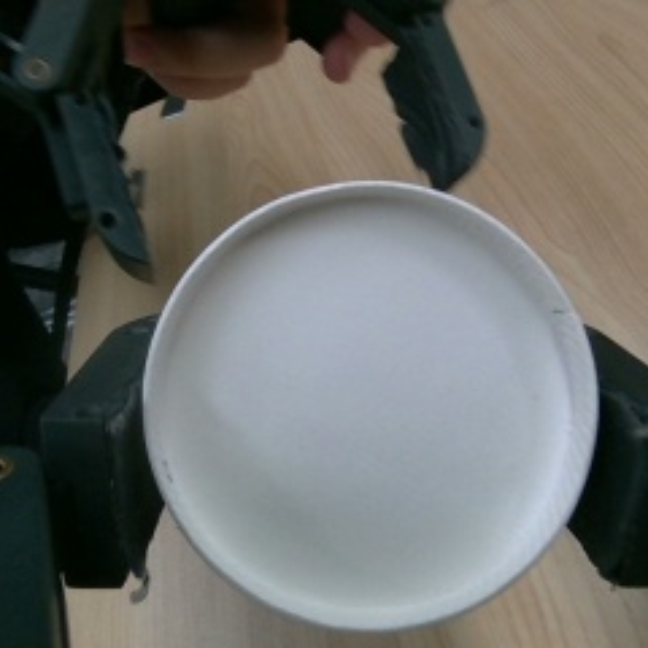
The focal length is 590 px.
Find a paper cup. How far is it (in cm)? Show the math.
Location: (371, 379)
Opposite edges: (144, 406), (595, 406)
Apparent size = 595 - 144 = 451 px
Physical size: about 5.5 cm
Depth = focal length * physical size / apparent size = 590 * 5.5 / 451 = 7.2 cm
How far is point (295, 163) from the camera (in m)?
0.37
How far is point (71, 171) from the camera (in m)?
0.13
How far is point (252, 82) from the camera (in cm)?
45.2
